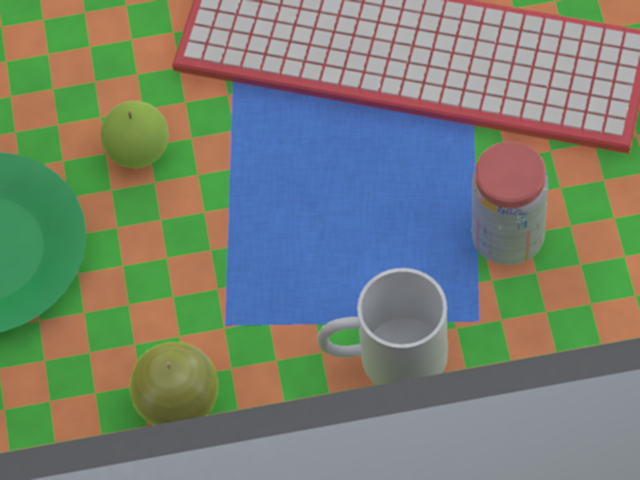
**Question:** In three-dimensional space, how far apart are the mug located at (396, 321) and the keyboard located at (430, 62)? Answer in metres. A rough figure will do. Return JSON.
**Answer:** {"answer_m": 0.3}

**Question:** What's the depth of pixel (286, 15) in this frame? Answer in metres. A rough figure will do. Return JSON.
**Answer:** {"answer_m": 2.2}

**Question:** What's the distance from my viewpoint to the mug located at (396, 321)? Answer in metres. A rough figure will do. Return JSON.
**Answer:** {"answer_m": 2.0}

**Question:** How much distance separates the camera from the keyboard located at (430, 62)? Answer in metres. A rough figure will do. Return JSON.
**Answer:** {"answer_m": 2.1}

**Question:** Which one is closer up, pixel (414, 399) or pixel (147, 153)? Return JSON.
**Answer:** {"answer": "pixel (414, 399)"}

**Question:** What is the distance between the camera and the jar located at (509, 203)? Answer in metres. A rough figure will do. Return JSON.
**Answer:** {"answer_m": 2.0}

**Question:** Let me know the depth of pixel (190, 10). Answer in metres. A rough figure will do. Return JSON.
**Answer:** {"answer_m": 2.2}

